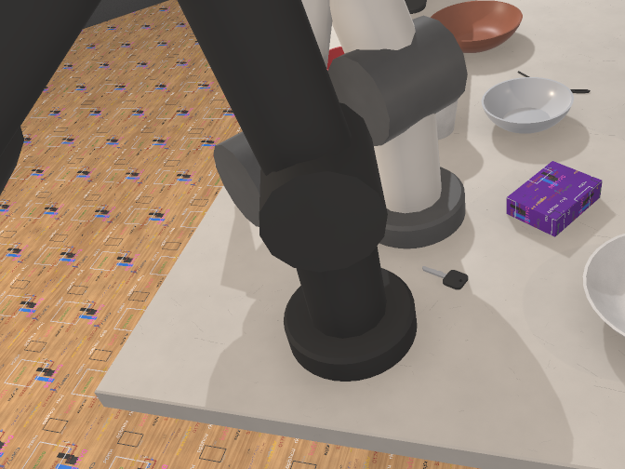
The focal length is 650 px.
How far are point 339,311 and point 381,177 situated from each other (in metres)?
0.20

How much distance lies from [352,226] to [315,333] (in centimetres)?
16.5

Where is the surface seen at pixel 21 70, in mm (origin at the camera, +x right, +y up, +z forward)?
(-162, 92, 370)

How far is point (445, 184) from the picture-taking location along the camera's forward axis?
0.78m

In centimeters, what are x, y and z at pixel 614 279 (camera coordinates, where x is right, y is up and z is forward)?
(30.7, -4.6, 65.3)

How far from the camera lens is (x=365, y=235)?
0.53 meters

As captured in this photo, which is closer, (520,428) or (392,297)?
(520,428)

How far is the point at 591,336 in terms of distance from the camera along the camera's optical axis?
0.62 metres

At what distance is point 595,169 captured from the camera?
2.635 feet

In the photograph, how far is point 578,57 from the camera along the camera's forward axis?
1.01 m

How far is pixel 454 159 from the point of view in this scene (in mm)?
874

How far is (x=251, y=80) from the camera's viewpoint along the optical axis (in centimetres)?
45.3

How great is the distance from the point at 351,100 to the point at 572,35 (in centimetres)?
58.8

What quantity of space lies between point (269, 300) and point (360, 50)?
29.0 centimetres

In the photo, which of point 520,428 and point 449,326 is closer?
point 520,428

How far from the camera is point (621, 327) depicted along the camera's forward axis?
606mm
